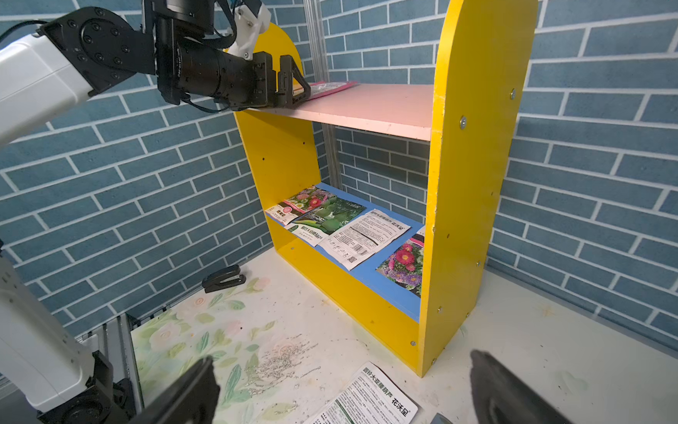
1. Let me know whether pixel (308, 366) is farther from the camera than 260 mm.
yes
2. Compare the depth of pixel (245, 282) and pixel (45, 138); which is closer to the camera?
pixel (45, 138)
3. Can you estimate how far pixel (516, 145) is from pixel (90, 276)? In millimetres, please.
966
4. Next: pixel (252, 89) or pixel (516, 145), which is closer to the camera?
pixel (252, 89)
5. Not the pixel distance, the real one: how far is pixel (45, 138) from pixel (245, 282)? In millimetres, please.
479
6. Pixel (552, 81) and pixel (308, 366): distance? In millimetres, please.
638
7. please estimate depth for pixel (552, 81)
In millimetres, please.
442
